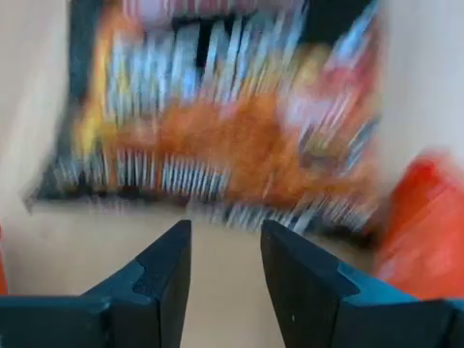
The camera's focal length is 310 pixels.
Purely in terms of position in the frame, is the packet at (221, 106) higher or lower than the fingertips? higher
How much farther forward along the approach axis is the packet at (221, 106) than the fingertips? roughly 2.7 centimetres
